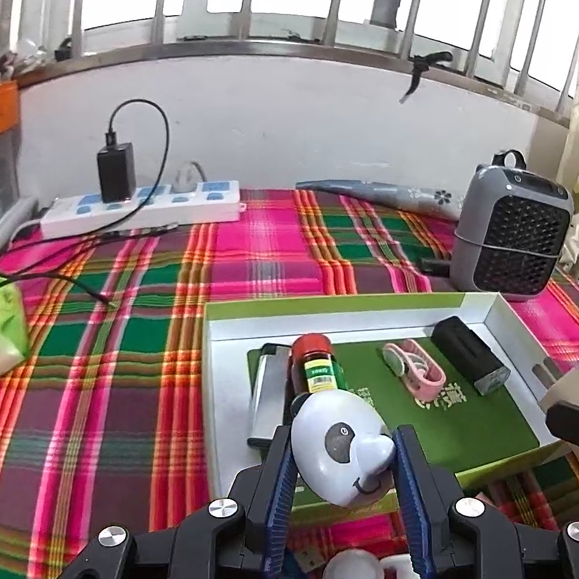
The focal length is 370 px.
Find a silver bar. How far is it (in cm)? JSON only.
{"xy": [265, 394], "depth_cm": 21.9}
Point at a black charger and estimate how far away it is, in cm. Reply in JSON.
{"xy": [116, 173], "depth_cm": 33.8}
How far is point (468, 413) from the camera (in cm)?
24.6
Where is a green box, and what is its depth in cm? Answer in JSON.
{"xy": [222, 376], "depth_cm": 23.7}
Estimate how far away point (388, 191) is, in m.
0.479
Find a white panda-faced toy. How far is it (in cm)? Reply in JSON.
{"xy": [339, 453], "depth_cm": 10.7}
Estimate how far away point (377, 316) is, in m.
0.284
